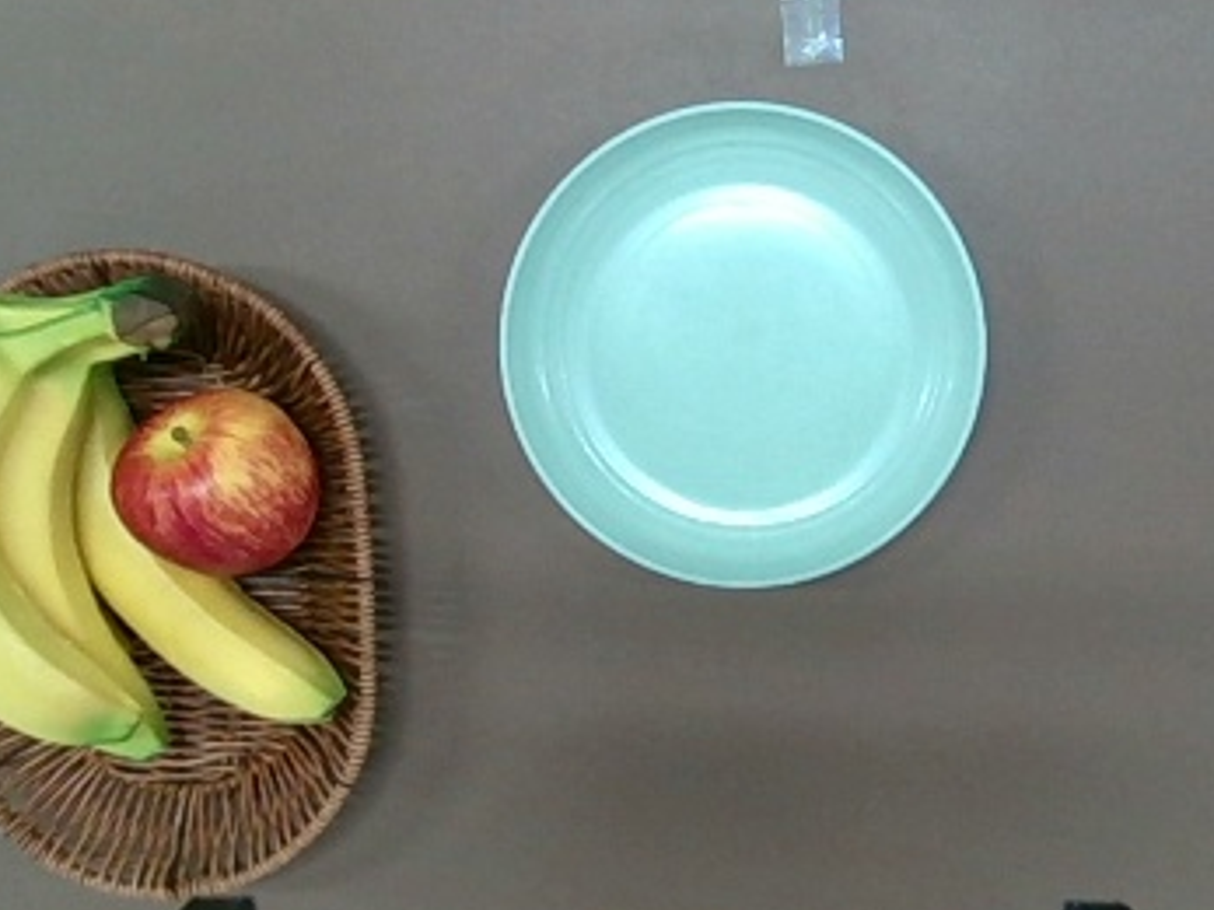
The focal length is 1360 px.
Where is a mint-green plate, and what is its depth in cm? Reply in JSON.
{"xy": [739, 344], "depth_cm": 56.8}
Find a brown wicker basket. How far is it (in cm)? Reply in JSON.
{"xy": [180, 824], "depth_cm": 59.8}
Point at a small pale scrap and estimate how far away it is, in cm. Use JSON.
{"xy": [813, 26], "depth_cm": 55.9}
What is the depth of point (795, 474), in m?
0.569
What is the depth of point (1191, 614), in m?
0.571
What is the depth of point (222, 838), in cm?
59.2
